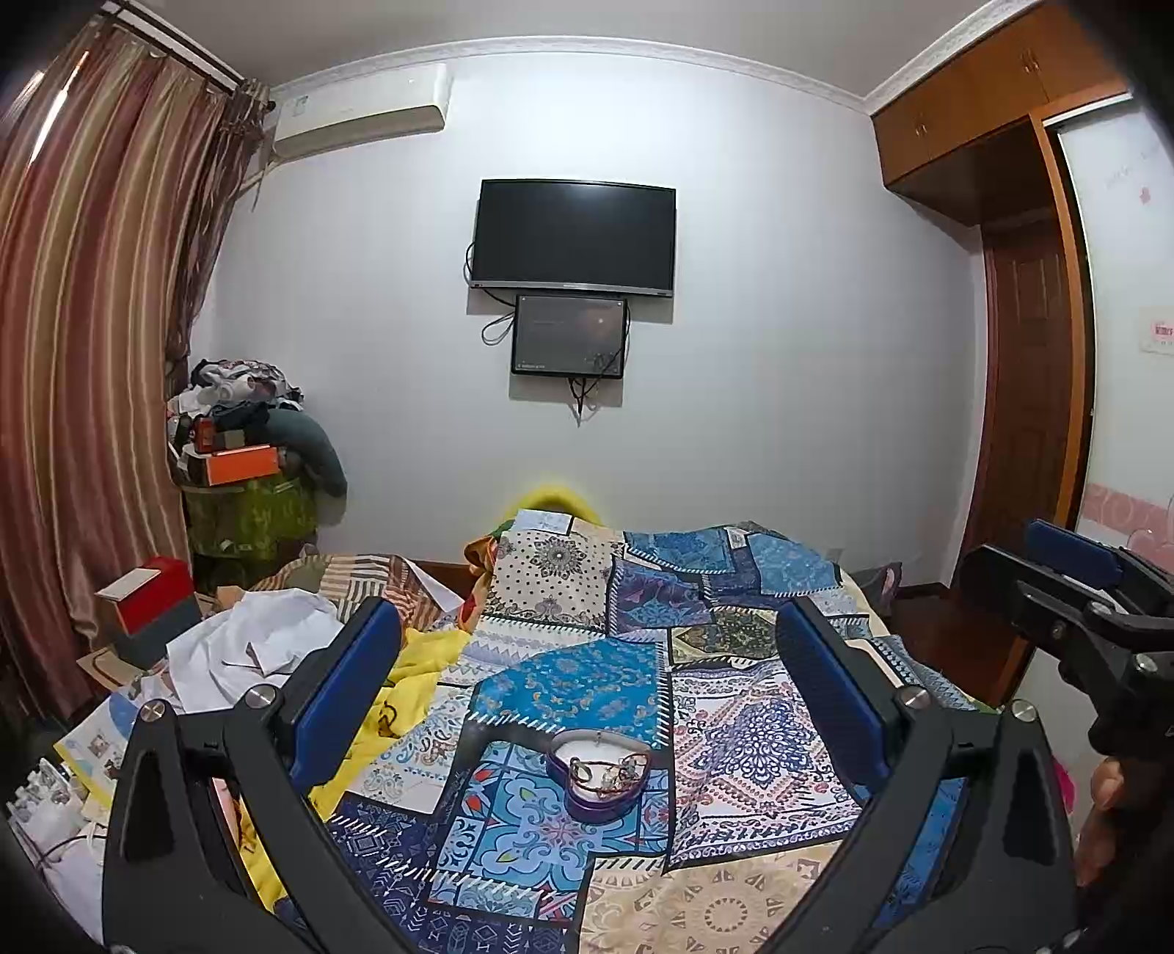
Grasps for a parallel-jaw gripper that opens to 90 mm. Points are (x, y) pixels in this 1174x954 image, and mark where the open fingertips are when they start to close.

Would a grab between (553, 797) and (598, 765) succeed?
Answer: Yes

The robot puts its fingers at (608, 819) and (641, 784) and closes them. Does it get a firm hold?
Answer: No

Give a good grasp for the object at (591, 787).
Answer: [[551, 805], [602, 762]]

